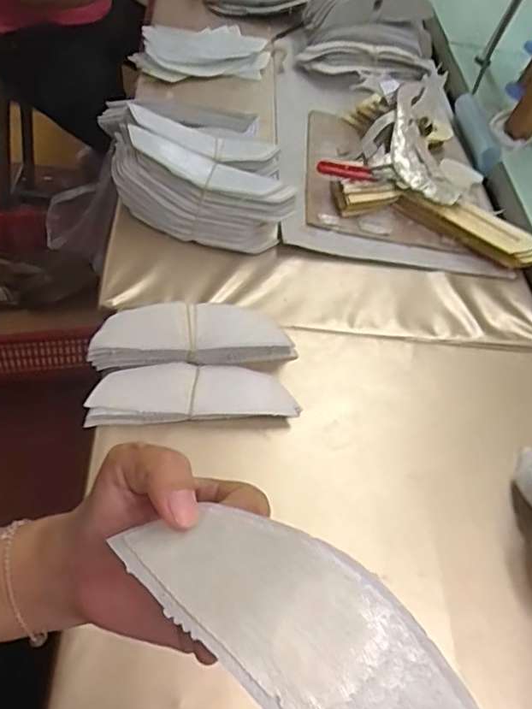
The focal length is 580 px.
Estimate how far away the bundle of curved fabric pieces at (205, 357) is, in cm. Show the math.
Opposite edges: (88, 361), (297, 353)
True size ≈ 21.0 cm
Size in the image = √((297 - 88)² + (361 - 353)²) = 209 px
Depth = focal length × true size / size in the image = 580 × 21.0 / 209 = 58.3 cm
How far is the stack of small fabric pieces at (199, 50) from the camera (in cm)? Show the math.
Opposite edges: (128, 57), (269, 57)
True size ≈ 23.2 cm
Size in the image = 269 - 128 = 141 px
Depth = focal length × true size / size in the image = 580 × 23.2 / 141 = 95.4 cm
